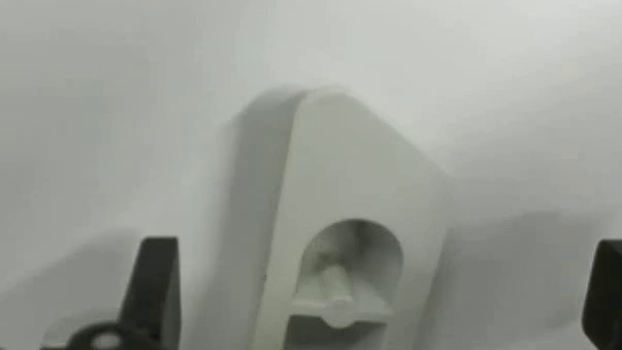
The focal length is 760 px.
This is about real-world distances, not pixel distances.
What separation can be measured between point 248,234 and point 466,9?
64mm

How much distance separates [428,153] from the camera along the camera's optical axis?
0.540ft

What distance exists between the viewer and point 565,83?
0.16m

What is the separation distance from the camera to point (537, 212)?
0.567 ft

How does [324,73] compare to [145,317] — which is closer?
[145,317]

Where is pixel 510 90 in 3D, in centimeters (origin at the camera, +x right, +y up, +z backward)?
(4.1, 1.7, -16.2)

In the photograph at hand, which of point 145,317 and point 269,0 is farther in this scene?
point 269,0

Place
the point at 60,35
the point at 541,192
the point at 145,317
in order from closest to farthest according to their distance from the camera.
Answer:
the point at 145,317 → the point at 60,35 → the point at 541,192

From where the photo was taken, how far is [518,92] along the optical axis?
162 millimetres

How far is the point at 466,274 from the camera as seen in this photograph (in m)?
0.18

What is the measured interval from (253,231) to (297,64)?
3.7 cm

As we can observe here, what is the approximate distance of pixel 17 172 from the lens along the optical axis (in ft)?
0.50

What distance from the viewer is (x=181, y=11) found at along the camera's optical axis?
0.481 ft

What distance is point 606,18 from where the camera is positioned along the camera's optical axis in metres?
0.16

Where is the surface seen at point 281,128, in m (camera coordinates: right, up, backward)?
(-0.006, 0.010, -0.157)

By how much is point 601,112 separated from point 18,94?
0.396 feet

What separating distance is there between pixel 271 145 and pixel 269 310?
0.04m

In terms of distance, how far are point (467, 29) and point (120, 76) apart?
2.75 inches

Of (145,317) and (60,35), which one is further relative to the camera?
(60,35)

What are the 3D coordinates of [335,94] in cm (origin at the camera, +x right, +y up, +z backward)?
(0.5, 1.5, -14.8)

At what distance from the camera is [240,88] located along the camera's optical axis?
0.15 metres

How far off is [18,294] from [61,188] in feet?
0.09

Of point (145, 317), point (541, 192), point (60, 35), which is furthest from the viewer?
point (541, 192)
